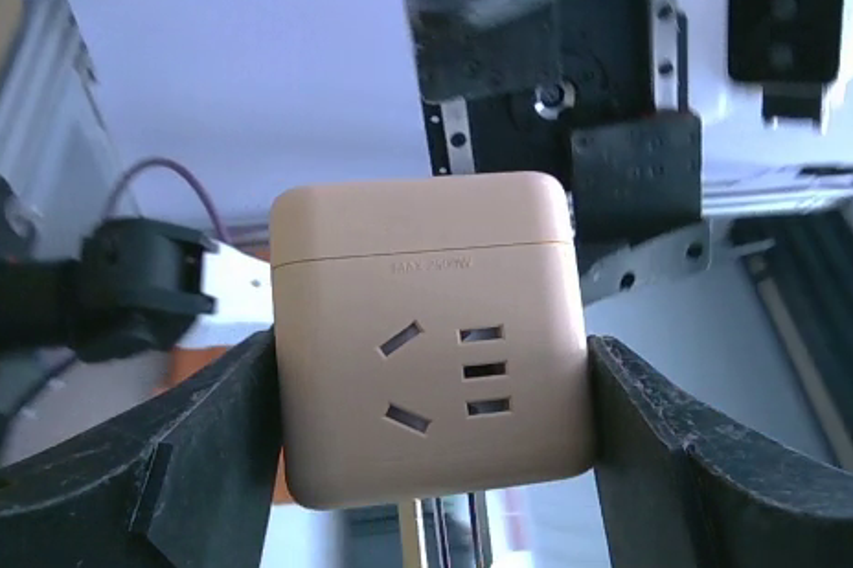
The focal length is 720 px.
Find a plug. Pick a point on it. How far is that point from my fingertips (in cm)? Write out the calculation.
Where the fingertips would meet: pixel (438, 344), depth ≈ 14.9 cm
Plug: pixel (431, 311), depth ≈ 12.3 cm
Forward = object depth - fingertip depth = 12.3 - 14.9 = -2.6 cm
Right of the fingertips ≈ 0.0 cm
Down from the fingertips ≈ -0.8 cm
Total distance = sqrt(forward^2 + right^2 + down^2) = sqrt((-2.6)^2 + 0.0^2 + (-0.8)^2) = 2.7 cm
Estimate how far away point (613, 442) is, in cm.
12.1
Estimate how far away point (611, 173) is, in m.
0.271
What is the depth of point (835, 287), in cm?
318.3
